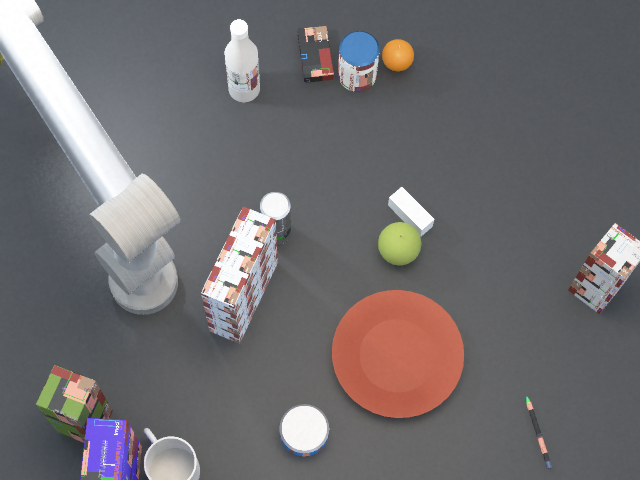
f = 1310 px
<question>How far is the block at 410,211 from me, looking through this camera?
A. 0.9 metres
B. 1.4 metres
C. 0.5 metres
D. 2.4 metres</question>
<answer>D. 2.4 metres</answer>
<question>How far into the scene is the bottle at 242,64, counting from the camera?
A. 4.7 metres
B. 9.2 metres
C. 2.4 metres
D. 1.2 metres</question>
<answer>C. 2.4 metres</answer>
<question>Order point 131,466 and point 527,86 by distance to the camera: which is closest?
A. point 131,466
B. point 527,86</question>
<answer>A. point 131,466</answer>
<question>If you stretched a string from the block at 410,211 straight to point 402,69, how long would it be?
A. 0.2 metres
B. 0.5 metres
C. 0.9 metres
D. 0.3 metres</question>
<answer>D. 0.3 metres</answer>
<question>From the can at 278,212, how far is the bottle at 242,64?
A. 0.2 metres
B. 0.3 metres
C. 0.1 metres</question>
<answer>B. 0.3 metres</answer>
<question>what's the real distance point 2,69 to point 183,454
A. 1.2 metres
B. 0.8 metres</question>
<answer>B. 0.8 metres</answer>
